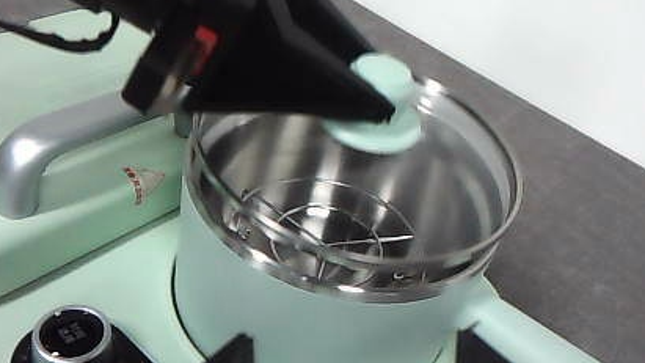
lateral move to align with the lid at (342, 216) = left by 0.6 cm
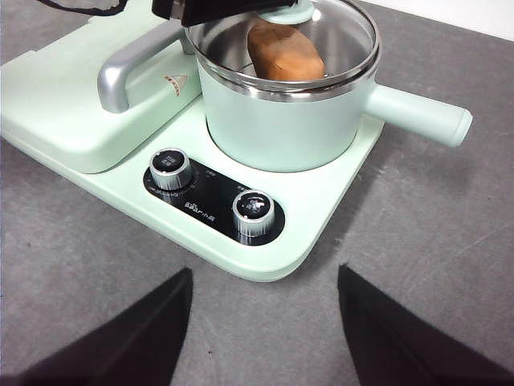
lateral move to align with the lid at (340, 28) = right by 7.1 cm
